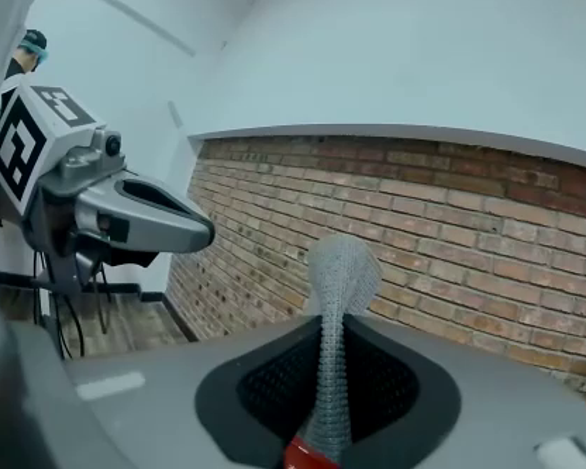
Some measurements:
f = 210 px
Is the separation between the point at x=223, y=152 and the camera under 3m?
Yes.

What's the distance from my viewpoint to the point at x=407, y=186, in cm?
Around 64.1cm.

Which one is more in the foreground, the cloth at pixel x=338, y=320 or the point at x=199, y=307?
The cloth at pixel x=338, y=320.

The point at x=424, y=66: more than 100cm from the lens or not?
No.

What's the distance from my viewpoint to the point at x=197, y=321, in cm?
Around 139.7cm.

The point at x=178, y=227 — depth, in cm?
Around 15.9cm.

